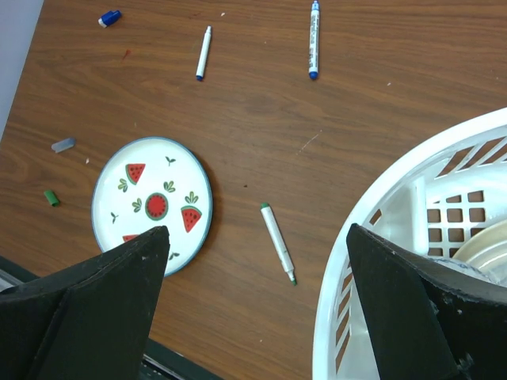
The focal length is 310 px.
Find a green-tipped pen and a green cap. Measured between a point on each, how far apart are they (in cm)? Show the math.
Green-tipped pen: at (277, 243), depth ~ 40.2 cm
Green cap: at (51, 197), depth ~ 52.9 cm
Offset across the image ~ 38.4 cm
Depth offset = 52.9 - 40.2 = 12.7 cm
Total distance = sqrt(offset across the image**2 + depth offset**2) = sqrt(38.4**2 + 12.7**2) = 40.4 cm
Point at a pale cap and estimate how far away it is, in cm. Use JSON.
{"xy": [62, 144], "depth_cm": 53.1}
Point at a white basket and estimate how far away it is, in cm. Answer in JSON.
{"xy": [444, 146], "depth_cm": 21.5}
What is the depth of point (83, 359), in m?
0.079
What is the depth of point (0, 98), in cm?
58.7
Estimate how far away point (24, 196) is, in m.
0.559
